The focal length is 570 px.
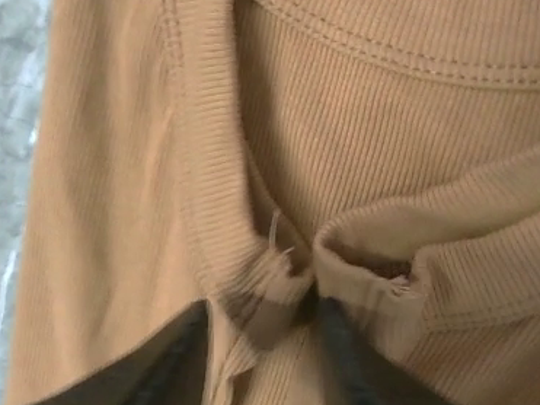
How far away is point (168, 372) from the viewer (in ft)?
0.324

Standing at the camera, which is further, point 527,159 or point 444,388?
point 444,388

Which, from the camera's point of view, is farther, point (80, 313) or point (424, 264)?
point (80, 313)

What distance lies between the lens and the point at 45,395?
0.201 m

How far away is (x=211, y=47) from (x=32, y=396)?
0.467 feet

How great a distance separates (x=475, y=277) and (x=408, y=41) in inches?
2.26

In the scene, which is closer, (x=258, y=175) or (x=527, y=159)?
(x=527, y=159)

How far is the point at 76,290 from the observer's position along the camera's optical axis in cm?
18.5

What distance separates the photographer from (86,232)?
7.10 inches

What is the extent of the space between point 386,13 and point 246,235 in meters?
0.062

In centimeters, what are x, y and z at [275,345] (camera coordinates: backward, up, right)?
(-16.0, -4.1, 0.2)

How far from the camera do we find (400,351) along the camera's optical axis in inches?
5.46

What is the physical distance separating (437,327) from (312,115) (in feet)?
0.199

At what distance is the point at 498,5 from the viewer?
128mm

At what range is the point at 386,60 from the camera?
0.140 metres

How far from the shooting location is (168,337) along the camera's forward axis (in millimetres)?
117

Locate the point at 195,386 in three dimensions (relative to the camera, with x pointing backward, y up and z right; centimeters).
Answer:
(-12.7, -4.2, -1.7)

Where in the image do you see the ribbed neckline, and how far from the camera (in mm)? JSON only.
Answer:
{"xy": [431, 45], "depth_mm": 136}
